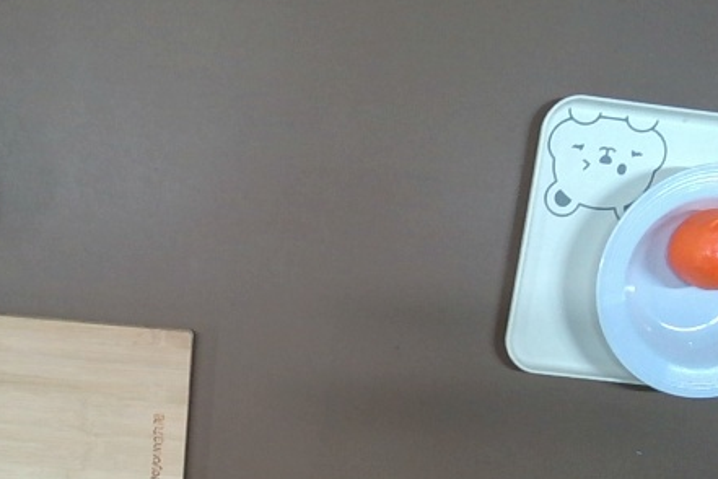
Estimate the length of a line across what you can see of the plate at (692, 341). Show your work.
Actual size: about 21.7 cm
Edges: (691, 170), (691, 396)
Apparent size = 396 - 170 = 226 px
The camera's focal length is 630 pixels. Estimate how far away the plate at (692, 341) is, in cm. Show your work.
Depth = focal length * actual size / apparent size = 630 * 21.7 / 226 = 60.5 cm
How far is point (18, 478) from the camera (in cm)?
62.8
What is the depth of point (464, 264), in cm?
61.2
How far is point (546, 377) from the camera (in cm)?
62.8
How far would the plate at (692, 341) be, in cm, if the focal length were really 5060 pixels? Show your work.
Depth = focal length * actual size / apparent size = 5060 * 21.7 / 226 = 485.8 cm
